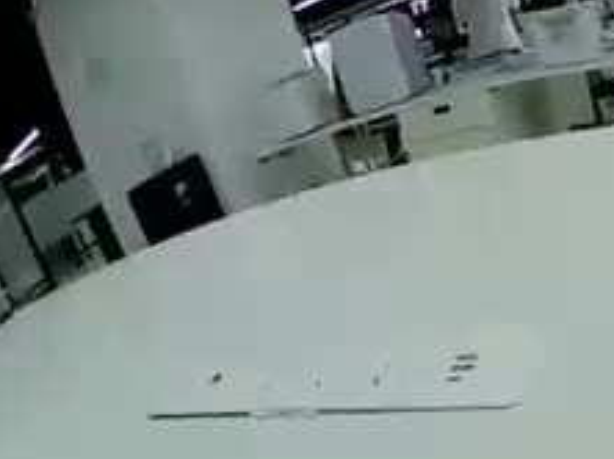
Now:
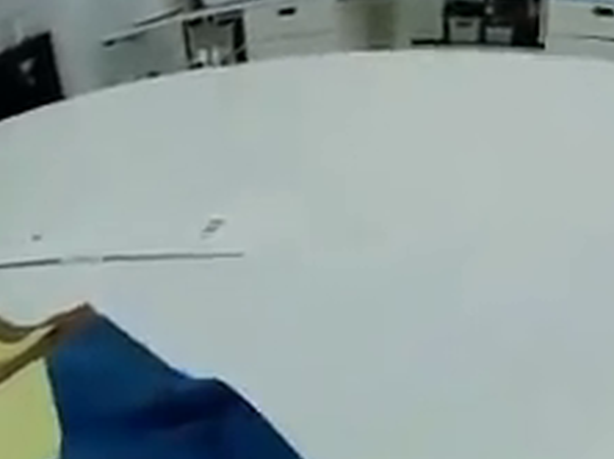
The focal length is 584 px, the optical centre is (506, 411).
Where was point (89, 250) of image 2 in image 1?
[288, 399]
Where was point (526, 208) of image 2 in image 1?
out of view
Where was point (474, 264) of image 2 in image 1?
out of view
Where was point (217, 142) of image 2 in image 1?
[426, 250]
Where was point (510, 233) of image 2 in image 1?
out of view
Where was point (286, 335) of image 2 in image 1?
out of view
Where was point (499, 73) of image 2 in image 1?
out of view
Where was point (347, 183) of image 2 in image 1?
out of view
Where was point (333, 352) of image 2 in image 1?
out of view
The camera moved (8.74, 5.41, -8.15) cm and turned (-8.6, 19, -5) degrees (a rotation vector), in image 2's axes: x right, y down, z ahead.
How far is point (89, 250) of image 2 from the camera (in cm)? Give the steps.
In image 1: (288, 399)
Lens distortion: too large to triangulate
Depth by eye ≈ 34.0 cm
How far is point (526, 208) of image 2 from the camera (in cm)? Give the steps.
In image 1: out of view, so can't triangulate
Depth by eye ≈ 37.2 cm
